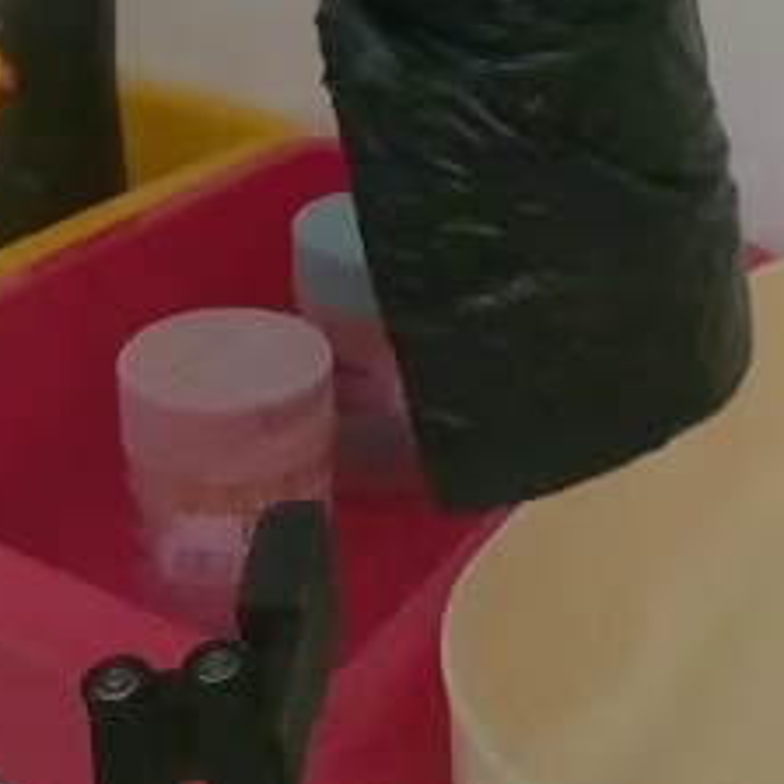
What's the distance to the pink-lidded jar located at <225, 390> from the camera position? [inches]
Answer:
approximately 12.0 in
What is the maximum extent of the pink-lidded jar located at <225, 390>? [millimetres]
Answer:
approximately 68 mm
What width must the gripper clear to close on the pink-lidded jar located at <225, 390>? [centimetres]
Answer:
approximately 4.5 cm
